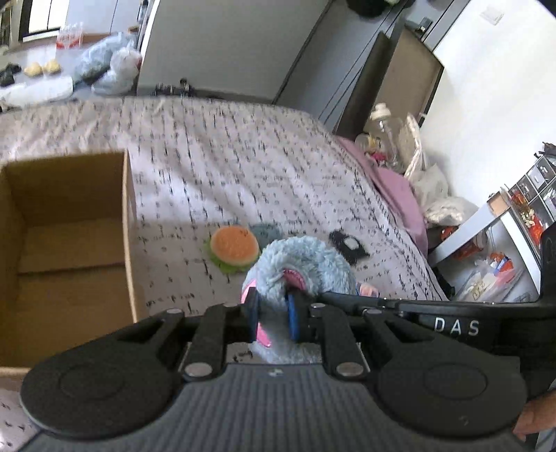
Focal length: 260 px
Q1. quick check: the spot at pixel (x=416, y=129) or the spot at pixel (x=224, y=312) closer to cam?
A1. the spot at pixel (x=224, y=312)

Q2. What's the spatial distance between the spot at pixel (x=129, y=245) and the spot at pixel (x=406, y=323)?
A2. approx. 17.7 centimeters

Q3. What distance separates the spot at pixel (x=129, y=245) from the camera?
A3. approx. 16.7 centimeters

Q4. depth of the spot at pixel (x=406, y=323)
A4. approx. 8.2 centimeters

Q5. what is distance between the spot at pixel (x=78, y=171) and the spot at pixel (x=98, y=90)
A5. approx. 137.7 centimeters

